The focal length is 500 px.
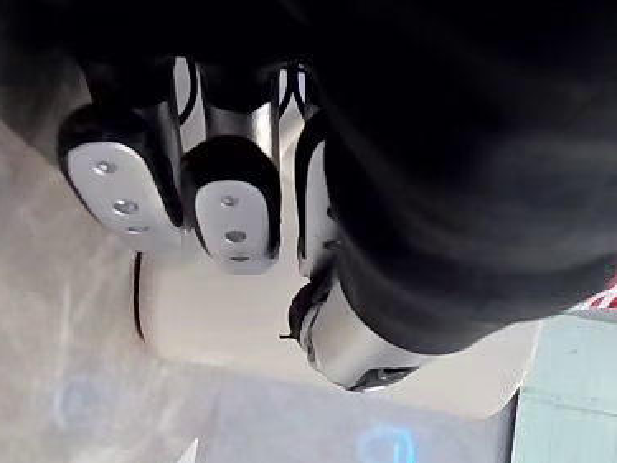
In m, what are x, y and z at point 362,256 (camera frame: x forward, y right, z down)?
(0.078, 0.008, 0.004)

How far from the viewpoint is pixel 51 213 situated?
110mm

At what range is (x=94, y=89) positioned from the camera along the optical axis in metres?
0.093

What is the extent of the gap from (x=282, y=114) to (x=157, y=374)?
0.425 ft

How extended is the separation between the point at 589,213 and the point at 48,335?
0.112 metres

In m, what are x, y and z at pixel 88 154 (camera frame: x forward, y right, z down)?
(0.093, -0.041, -0.014)

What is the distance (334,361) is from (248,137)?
0.177 feet

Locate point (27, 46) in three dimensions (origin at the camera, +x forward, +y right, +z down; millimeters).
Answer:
(91, -50, -32)

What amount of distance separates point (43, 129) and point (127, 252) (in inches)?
2.48

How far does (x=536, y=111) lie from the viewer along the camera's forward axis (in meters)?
0.056

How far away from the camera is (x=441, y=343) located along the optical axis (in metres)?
0.091

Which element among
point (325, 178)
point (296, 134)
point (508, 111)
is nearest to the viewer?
point (508, 111)

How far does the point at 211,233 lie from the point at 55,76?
0.043 meters

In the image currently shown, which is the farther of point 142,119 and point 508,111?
point 142,119

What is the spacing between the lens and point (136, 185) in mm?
102

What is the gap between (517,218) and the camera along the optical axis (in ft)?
0.220

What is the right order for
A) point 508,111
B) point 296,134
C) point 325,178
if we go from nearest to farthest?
point 508,111 < point 325,178 < point 296,134

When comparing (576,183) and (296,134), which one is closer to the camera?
(576,183)

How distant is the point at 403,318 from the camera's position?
0.085m

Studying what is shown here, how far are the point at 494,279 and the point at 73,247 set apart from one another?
98mm

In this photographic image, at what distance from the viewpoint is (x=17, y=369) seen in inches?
4.10

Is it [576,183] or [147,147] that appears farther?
[147,147]

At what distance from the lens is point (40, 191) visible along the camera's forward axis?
10.4 centimetres
